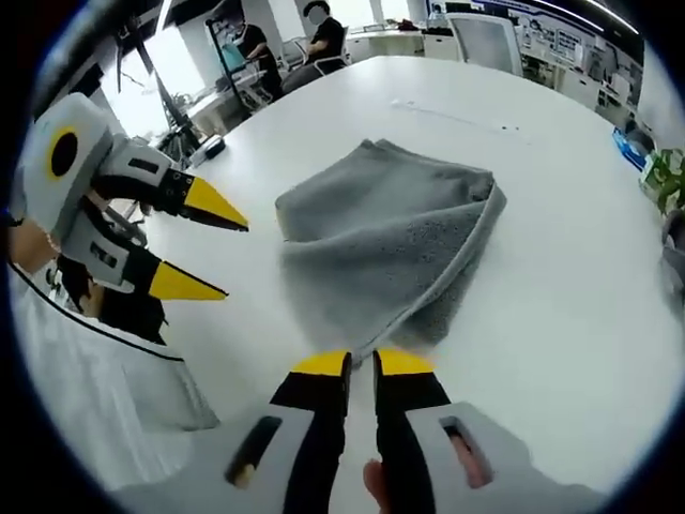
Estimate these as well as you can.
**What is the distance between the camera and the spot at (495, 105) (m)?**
0.359 meters

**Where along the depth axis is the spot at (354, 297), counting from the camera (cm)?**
19.1 centimeters

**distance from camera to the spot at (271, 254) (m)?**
0.250 meters

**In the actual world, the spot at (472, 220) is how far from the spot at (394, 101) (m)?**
0.404 meters

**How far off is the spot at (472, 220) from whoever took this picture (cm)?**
15.6 centimeters

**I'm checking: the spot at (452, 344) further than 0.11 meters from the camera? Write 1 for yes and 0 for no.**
1

